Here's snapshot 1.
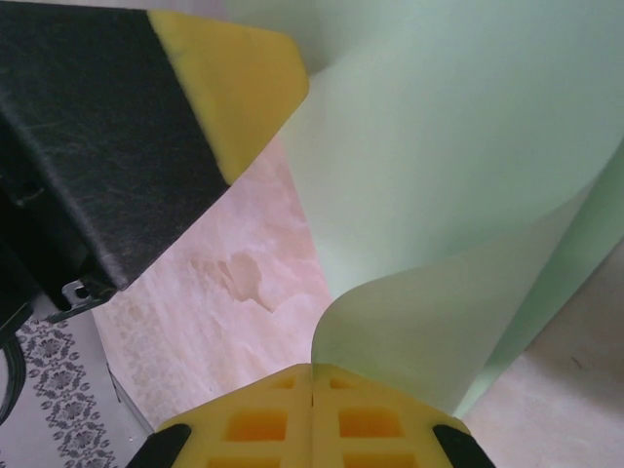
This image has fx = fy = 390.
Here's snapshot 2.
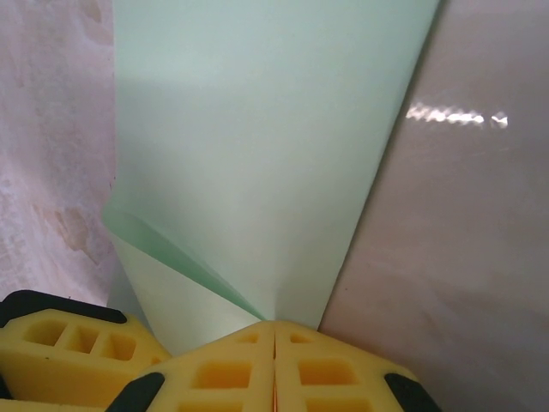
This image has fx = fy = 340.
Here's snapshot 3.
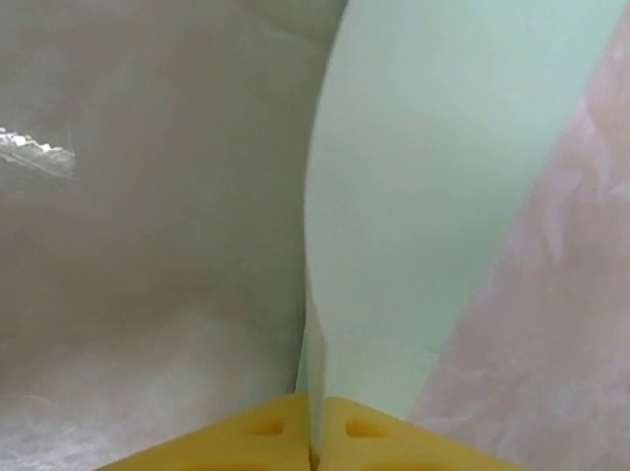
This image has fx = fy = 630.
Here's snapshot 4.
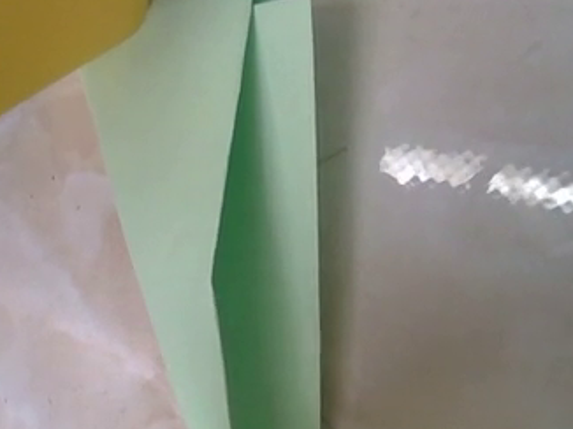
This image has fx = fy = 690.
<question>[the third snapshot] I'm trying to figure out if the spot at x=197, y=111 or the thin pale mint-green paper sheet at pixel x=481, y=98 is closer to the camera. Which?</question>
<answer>The spot at x=197, y=111</answer>
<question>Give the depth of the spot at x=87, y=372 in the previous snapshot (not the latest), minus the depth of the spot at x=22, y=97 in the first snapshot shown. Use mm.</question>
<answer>51 millimetres</answer>
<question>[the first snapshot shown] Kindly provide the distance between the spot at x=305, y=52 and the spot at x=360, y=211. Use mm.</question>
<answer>Approx. 49 millimetres</answer>
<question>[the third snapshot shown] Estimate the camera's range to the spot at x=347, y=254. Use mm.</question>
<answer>Approx. 121 millimetres</answer>
